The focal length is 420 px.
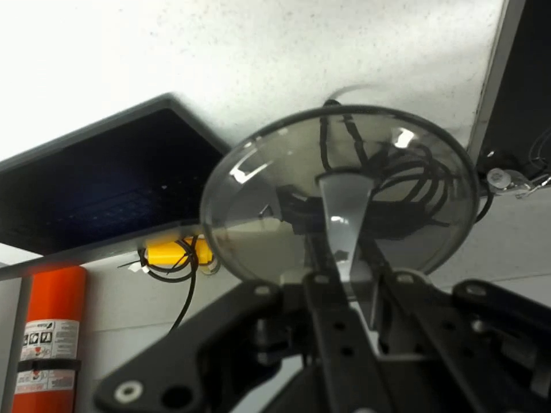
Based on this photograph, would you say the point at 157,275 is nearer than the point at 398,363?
No

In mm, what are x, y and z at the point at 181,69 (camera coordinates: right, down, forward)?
(-71, -103, 315)

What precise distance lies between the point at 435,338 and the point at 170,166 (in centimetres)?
34.9

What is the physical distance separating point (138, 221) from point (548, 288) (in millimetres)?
534

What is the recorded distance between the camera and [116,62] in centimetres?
30.1

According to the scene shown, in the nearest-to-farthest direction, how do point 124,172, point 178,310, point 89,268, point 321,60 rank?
point 321,60, point 124,172, point 178,310, point 89,268

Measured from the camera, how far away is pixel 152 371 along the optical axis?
88 millimetres

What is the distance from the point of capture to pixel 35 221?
0.500 m

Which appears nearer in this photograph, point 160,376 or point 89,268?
point 160,376

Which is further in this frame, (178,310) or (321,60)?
(178,310)

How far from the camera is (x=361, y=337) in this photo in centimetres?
9.4

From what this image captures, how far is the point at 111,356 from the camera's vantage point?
0.694 metres

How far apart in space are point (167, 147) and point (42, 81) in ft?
0.362

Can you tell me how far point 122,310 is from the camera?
0.712 metres

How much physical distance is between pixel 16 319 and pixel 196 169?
22.25 inches

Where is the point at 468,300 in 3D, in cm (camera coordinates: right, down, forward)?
(5.3, 2.6, 11.8)

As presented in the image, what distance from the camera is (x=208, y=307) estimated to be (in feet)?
0.364

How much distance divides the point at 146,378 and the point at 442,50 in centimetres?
31.7

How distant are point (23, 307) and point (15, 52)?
629 mm

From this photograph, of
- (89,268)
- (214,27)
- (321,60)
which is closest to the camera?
(214,27)

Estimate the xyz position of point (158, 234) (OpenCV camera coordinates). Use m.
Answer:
(-0.092, 0.022, 0.327)

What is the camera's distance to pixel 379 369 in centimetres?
8.3

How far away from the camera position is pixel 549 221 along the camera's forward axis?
1.895 ft
